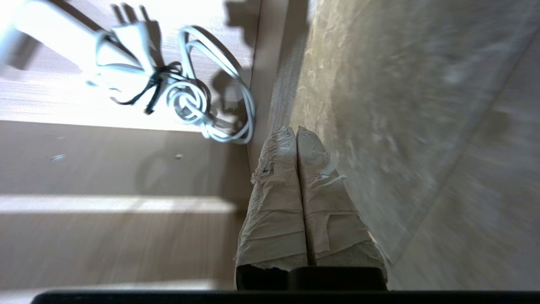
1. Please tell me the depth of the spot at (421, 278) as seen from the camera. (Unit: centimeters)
17.9
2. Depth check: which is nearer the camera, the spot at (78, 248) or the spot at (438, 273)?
spot at (438, 273)
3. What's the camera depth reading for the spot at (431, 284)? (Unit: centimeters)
17.2
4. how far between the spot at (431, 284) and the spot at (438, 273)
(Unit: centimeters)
1.0
